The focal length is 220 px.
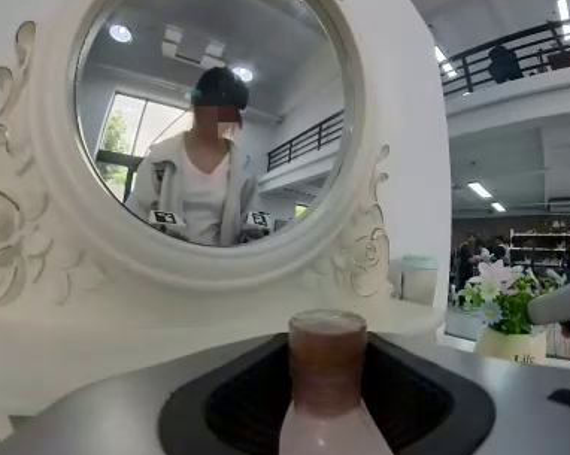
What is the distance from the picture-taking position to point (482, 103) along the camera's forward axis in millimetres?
1801

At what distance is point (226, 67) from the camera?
0.982ft

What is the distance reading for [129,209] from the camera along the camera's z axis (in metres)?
0.23

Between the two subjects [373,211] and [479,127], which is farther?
[479,127]

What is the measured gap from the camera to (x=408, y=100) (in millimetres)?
521

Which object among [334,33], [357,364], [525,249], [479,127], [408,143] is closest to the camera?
[357,364]

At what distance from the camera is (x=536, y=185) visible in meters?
2.89

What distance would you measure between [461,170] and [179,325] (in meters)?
4.92

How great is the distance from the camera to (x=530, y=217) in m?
3.76

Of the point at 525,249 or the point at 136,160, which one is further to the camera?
the point at 525,249

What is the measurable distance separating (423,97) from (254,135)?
0.64 meters

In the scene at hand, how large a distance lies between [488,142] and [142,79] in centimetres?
370.4

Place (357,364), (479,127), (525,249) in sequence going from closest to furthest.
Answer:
(357,364), (479,127), (525,249)

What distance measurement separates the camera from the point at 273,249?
29.6 centimetres

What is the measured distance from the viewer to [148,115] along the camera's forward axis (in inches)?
9.79

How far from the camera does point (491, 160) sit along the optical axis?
279.4 cm

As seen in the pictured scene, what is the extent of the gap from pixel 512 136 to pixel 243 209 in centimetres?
354.8

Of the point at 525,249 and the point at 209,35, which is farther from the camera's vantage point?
the point at 525,249

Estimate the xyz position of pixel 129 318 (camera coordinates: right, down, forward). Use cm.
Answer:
(-16.9, 9.5, 21.6)

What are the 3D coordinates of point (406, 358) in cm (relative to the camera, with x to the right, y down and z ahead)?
(4.4, 5.1, 7.0)

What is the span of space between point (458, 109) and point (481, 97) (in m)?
0.32

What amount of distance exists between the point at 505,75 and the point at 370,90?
368.6 centimetres

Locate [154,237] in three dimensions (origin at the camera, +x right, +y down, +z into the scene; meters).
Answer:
(-0.142, 0.011, 0.235)
